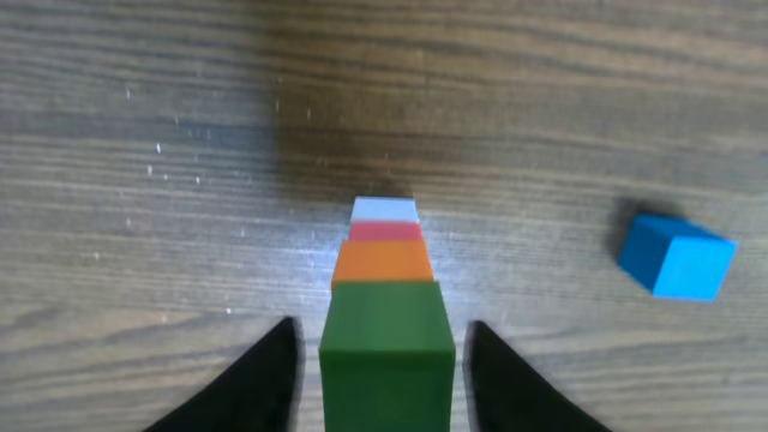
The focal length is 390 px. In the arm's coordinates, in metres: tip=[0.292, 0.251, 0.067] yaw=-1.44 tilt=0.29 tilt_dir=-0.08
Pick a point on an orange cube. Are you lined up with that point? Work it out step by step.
Orange cube: pixel (383, 259)
Spot straight below the gripper: (386, 336)
Offset right in the image ≈ -0.001 m
Offset up in the image ≈ 0.012 m
Image right, in the arm's axes = (cos(yaw), sin(yaw)) = (cos(-1.44), sin(-1.44)) = (0.130, -0.991)
Image up, in the arm's axes = (-sin(yaw), cos(yaw)) = (0.991, 0.130)
Move = offset right · image right + offset up · image up = -0.001 · (0.130, -0.991) + 0.012 · (0.991, 0.130) = (0.012, 0.003) m
New position = tip + move = (0.292, 0.251) + (0.012, 0.003) = (0.304, 0.254) m
Length of the move = √(0.012² + 0.003²) = 0.012 m
Lined up (within 0.02 m)? 0.012 < 0.02, so yes
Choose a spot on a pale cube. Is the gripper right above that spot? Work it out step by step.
Pale cube: pixel (384, 210)
Spot straight below the gripper: (386, 336)
Offset right in the image ≈ -0.001 m
Offset up in the image ≈ 0.013 m
Image right, in the arm's axes = (cos(yaw), sin(yaw)) = (cos(-1.44), sin(-1.44)) = (0.130, -0.991)
Image up, in the arm's axes = (-sin(yaw), cos(yaw)) = (0.991, 0.130)
Move = offset right · image right + offset up · image up = -0.001 · (0.130, -0.991) + 0.013 · (0.991, 0.130) = (0.013, 0.003) m
New position = tip + move = (0.292, 0.251) + (0.013, 0.003) = (0.305, 0.254) m
Length of the move = √(0.013² + 0.003²) = 0.013 m
Lined up (within 0.02 m)? 0.013 < 0.02, so yes
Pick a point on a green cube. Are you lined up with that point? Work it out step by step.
Green cube: pixel (387, 348)
Spot straight below the gripper: (386, 336)
Offset right in the image ≈ 0.000 m
Offset up in the image ≈ 0.010 m (measured in the arm's xy plane; from this camera angle, the point appears below the landing spot)
Image right, in the arm's axes = (cos(yaw), sin(yaw)) = (cos(-1.44), sin(-1.44)) = (0.130, -0.991)
Image up, in the arm's axes = (-sin(yaw), cos(yaw)) = (0.991, 0.130)
Move = offset right · image right + offset up · image up = 0.000 · (0.130, -0.991) + 0.010 · (0.991, 0.130) = (0.010, 0.001) m
New position = tip + move = (0.292, 0.251) + (0.010, 0.001) = (0.302, 0.252) m
Length of the move = √(0.010² + 0.001²) = 0.010 m
Lined up (within 0.02 m)? 0.010 < 0.02, so yes
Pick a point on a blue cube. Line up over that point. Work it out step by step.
Blue cube: pixel (676, 259)
Spot straight below the gripper: (386, 336)
Offset right in the image ≈ 0.113 m
Offset up in the image ≈ -0.008 m (measured in the arm's xy plane; from this camera angle, the point appears above the landing spot)
Image right, in the arm's axes = (cos(yaw), sin(yaw)) = (cos(-1.44), sin(-1.44)) = (0.130, -0.991)
Image up, in the arm's axes = (-sin(yaw), cos(yaw)) = (0.991, 0.130)
Move = offset right · image right + offset up · image up = 0.113 · (0.130, -0.991) + (-0.008) · (0.991, 0.130) = (0.007, -0.113) m
New position = tip + move = (0.292, 0.251) + (0.007, -0.113) = (0.299, 0.138) m
Length of the move = √(0.007² + (-0.113)²) = 0.113 m
Lined up to begin with (within 0.02 m)? 0.113 ≥ 0.02, so no
